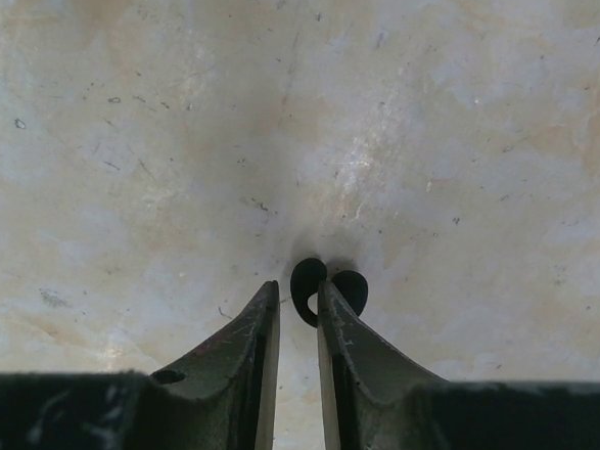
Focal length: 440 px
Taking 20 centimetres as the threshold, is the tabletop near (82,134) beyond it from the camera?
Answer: No
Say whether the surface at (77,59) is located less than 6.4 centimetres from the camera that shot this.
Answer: No
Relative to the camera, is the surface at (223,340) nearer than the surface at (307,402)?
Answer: Yes
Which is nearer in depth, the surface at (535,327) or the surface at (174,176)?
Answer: The surface at (174,176)
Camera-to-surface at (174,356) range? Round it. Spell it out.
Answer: Seventeen centimetres
